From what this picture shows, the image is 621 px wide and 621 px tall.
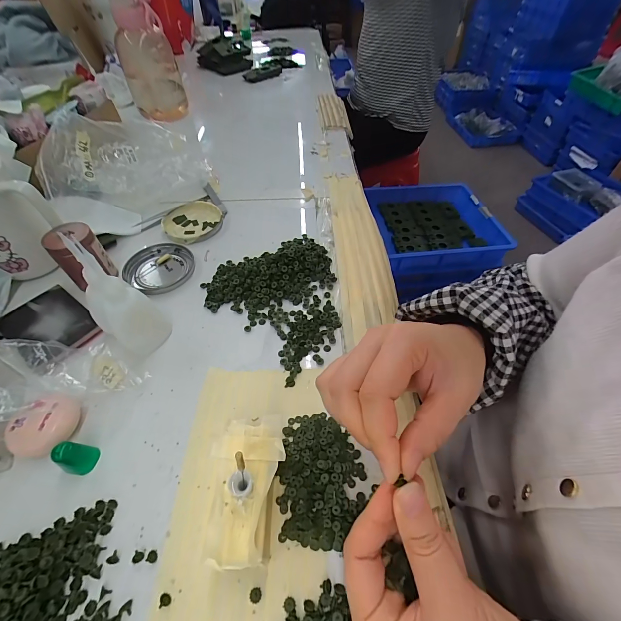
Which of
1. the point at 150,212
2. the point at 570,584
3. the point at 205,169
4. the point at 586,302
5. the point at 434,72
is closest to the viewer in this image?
the point at 570,584

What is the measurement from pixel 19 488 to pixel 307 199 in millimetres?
440

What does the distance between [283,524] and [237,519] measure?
0.040 m

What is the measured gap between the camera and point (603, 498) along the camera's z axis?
16.9 centimetres

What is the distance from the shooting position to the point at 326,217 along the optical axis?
434mm

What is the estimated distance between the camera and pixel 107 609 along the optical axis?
18.9 cm

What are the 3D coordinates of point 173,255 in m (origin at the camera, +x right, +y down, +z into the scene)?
(-0.173, -0.069, 0.389)

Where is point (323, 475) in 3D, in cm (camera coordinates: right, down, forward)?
(0.9, 12.3, 23.0)

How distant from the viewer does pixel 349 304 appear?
1.098ft

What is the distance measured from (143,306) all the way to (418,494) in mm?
258

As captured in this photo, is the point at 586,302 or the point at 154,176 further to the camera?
the point at 154,176

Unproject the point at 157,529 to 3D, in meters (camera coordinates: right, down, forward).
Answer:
(-0.106, 0.152, 0.215)

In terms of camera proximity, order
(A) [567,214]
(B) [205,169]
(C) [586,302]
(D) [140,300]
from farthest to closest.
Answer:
(A) [567,214] → (B) [205,169] → (D) [140,300] → (C) [586,302]

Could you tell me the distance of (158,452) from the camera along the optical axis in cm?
24.6

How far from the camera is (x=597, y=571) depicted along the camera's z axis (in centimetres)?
16.3

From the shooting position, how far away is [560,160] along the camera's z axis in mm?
1893

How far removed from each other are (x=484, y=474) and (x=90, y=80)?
763 millimetres

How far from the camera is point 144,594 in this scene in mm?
193

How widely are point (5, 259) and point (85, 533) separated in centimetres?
30.1

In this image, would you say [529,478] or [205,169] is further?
[205,169]

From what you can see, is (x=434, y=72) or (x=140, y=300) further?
(x=434, y=72)

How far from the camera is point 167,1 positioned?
903 mm

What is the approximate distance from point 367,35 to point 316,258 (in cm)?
82.0
